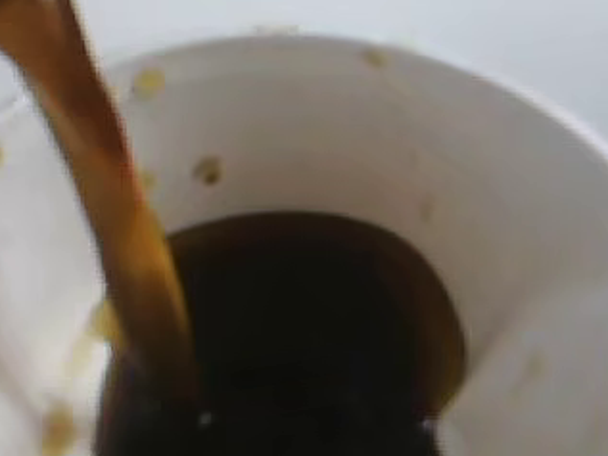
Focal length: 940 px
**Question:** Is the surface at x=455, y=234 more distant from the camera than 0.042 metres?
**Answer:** Yep

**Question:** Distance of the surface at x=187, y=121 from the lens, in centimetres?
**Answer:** Roughly 9.9 centimetres

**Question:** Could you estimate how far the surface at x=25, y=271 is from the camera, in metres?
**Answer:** Roughly 0.093 metres

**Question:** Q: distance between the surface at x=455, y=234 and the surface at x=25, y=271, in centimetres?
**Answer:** Roughly 4.4 centimetres

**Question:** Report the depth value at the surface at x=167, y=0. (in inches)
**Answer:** Roughly 18.3 inches

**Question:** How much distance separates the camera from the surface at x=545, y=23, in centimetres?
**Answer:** Roughly 43.8 centimetres

